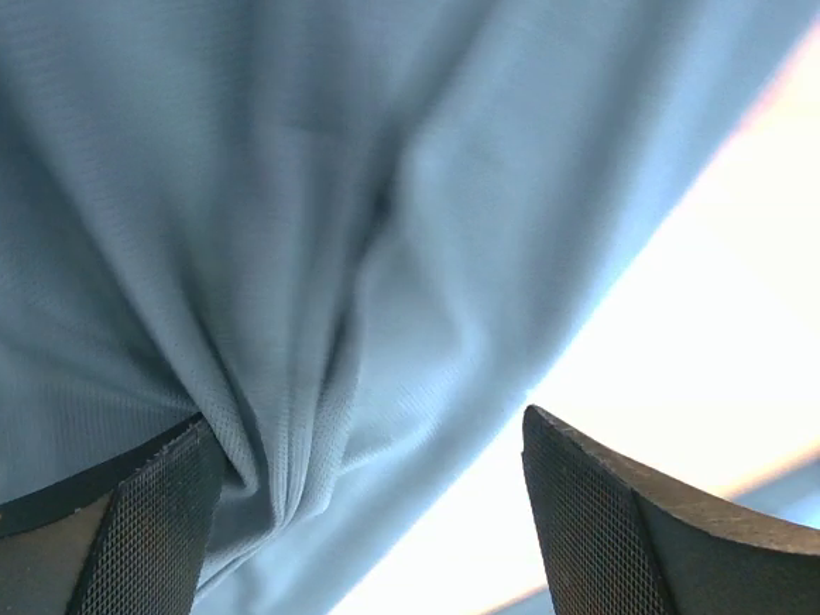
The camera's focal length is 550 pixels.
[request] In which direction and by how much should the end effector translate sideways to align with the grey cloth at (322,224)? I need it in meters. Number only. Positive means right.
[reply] -0.011
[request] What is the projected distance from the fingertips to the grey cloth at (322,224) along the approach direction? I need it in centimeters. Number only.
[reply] 1.6
